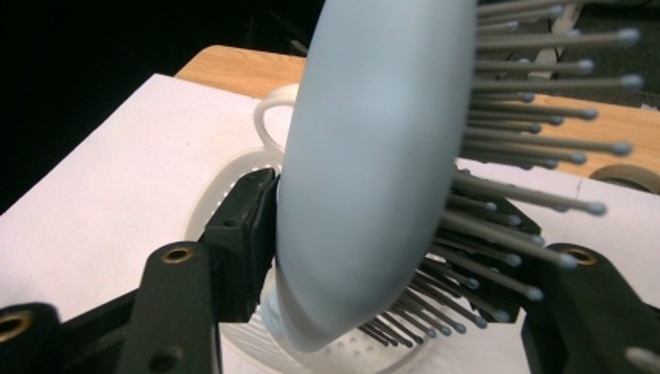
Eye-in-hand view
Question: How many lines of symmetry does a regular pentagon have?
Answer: A regular pentagon has five lines of symmetry.

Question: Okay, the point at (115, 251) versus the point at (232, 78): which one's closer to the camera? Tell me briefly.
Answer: Looks like the point at (115, 251).

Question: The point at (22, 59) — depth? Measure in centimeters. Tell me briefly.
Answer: 86 centimeters, roughly.

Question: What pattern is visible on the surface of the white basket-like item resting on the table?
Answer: Many small holes

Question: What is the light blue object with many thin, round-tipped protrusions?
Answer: It is a hairbrush.

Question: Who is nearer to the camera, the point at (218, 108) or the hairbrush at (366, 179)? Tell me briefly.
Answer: The hairbrush at (366, 179), by the look of it.

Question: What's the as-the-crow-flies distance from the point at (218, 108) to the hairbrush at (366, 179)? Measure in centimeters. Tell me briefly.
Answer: Around 37 centimeters, point to point.

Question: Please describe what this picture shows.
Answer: A black gripper holds a light blue hairbrush above a white perforated item with a loop handle, which rests on a white surface over a wooden table.

